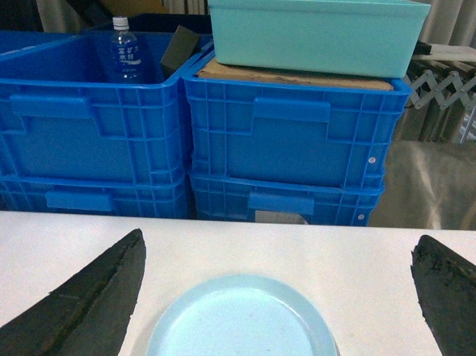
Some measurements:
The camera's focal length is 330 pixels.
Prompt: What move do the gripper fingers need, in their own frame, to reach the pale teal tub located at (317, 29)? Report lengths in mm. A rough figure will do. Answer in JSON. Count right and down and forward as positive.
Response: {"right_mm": 79, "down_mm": -13, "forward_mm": 422}

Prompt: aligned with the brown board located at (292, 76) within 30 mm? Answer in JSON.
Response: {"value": false}

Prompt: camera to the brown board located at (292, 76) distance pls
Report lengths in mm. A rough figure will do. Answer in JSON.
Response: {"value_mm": 483}

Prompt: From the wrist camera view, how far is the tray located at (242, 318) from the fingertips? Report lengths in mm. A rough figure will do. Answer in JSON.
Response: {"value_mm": 292}

